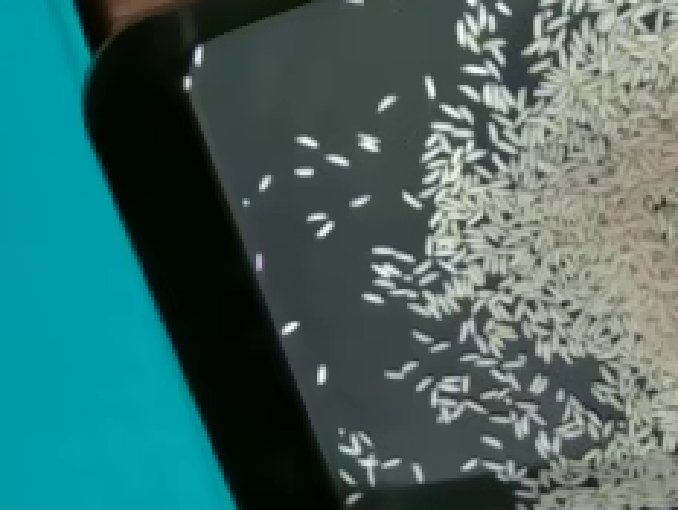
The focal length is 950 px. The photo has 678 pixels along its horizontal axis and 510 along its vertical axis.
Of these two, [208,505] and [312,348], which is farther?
[208,505]

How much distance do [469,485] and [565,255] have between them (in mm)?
81

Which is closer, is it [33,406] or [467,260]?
[467,260]

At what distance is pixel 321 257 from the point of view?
278mm

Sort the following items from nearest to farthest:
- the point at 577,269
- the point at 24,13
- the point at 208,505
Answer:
the point at 577,269 < the point at 24,13 < the point at 208,505

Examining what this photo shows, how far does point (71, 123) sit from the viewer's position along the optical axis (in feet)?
0.942

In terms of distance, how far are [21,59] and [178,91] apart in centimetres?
5.5

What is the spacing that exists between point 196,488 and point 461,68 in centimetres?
16.7

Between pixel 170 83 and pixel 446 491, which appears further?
pixel 446 491

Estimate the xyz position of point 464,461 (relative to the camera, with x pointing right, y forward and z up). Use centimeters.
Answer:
(3.8, 28.8, -6.2)

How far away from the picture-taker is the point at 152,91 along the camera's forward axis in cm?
26.2

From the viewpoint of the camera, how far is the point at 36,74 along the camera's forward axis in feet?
0.934

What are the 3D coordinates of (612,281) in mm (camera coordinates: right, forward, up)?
(74, 255, -7)

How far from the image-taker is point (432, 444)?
0.949 ft

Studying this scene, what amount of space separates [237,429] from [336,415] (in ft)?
0.101

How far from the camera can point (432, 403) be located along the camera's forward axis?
0.284 metres

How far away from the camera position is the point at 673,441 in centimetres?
26.6

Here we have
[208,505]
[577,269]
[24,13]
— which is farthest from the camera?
[208,505]

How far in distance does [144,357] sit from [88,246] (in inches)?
1.58

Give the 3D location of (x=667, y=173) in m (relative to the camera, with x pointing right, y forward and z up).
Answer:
(0.084, 0.242, 0.021)

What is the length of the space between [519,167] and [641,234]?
36 mm

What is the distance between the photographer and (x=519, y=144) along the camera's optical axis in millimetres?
250

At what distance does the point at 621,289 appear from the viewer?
0.838 feet
